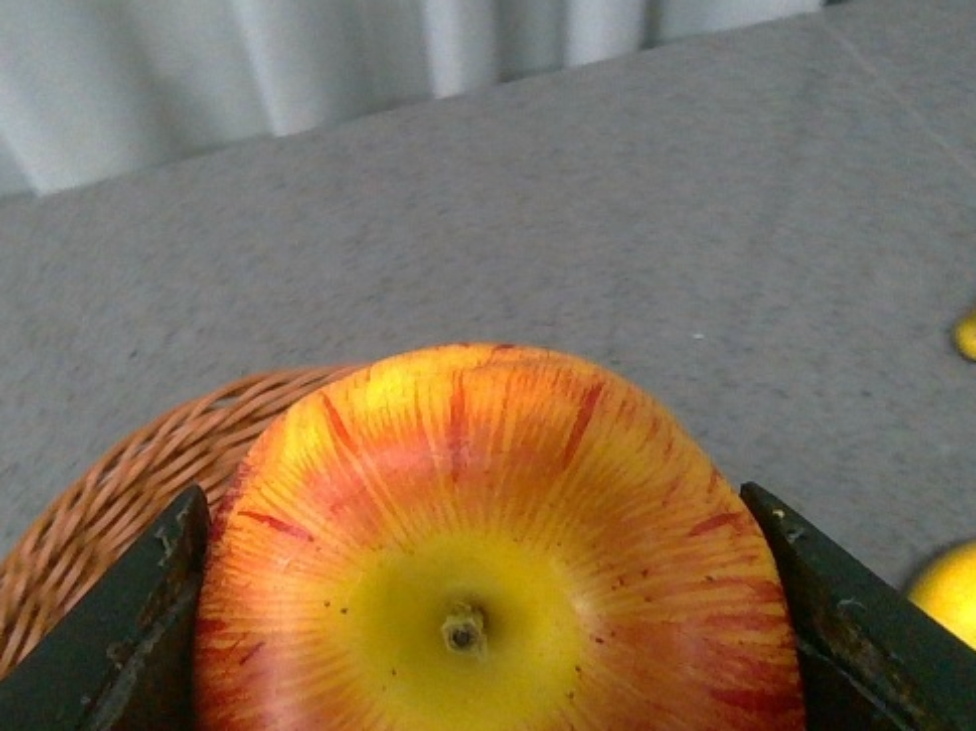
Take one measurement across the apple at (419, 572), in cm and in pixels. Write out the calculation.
Actual size ≈ 5.7 cm
Edges: (206, 572), (775, 572)
Size in the image = 775 - 206 = 569 px
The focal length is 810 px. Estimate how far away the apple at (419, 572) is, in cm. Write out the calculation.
Depth = focal length · actual size / size in the image = 810 · 5.7 / 569 = 8.1 cm
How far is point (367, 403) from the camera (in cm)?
8.7
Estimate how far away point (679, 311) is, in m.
0.352
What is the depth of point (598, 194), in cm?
40.2
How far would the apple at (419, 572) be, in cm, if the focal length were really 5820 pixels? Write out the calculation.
Depth = focal length · actual size / size in the image = 5820 · 5.7 / 569 = 58.3 cm
